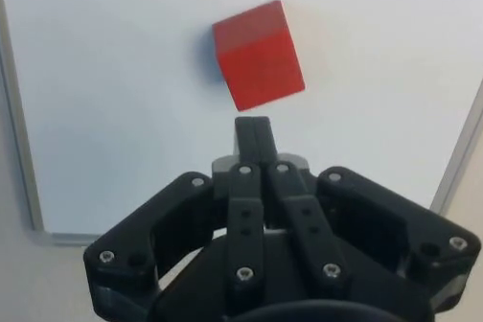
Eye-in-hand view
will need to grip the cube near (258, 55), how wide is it The cube near (258, 55): about 5cm.
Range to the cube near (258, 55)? I'd estimate 38cm.
